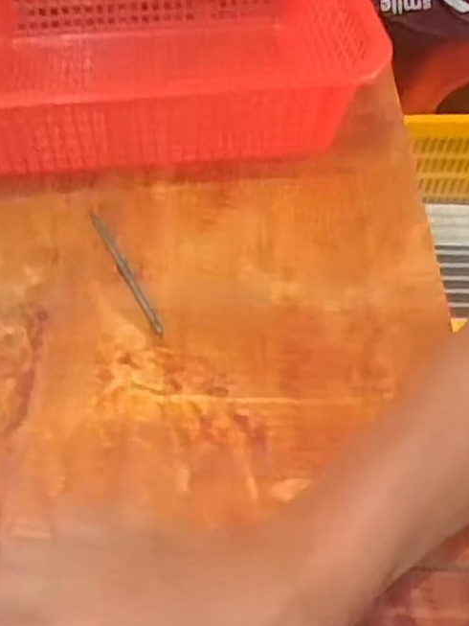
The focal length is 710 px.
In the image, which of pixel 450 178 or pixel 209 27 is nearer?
pixel 209 27

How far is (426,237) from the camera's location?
0.493 meters

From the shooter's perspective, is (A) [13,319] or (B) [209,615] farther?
(A) [13,319]

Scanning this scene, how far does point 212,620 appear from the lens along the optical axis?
28.0 centimetres

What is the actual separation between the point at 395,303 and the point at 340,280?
0.038 metres

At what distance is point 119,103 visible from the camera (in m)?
0.446

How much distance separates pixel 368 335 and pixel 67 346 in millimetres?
184

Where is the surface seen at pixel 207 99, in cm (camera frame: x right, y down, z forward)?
(-1.8, -13.9, 45.2)

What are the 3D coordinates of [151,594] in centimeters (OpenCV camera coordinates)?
(-3.3, 11.1, 29.0)

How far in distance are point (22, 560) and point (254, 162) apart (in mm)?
327

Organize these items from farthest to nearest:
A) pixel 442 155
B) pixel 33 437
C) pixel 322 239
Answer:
pixel 442 155, pixel 322 239, pixel 33 437

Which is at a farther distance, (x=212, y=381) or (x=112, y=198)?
(x=112, y=198)

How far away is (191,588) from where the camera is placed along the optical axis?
29.1cm

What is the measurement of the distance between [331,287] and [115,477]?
187mm

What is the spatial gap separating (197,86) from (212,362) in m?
0.174

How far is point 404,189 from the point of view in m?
0.531

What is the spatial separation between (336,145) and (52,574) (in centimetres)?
37.0

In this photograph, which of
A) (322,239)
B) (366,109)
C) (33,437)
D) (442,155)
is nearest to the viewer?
(33,437)

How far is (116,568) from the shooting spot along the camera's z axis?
304 mm

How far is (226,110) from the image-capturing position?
0.468 m

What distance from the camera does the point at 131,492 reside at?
14.73 inches

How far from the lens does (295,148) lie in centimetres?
51.8

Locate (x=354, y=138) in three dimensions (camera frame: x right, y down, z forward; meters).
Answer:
(0.094, -0.137, 0.552)
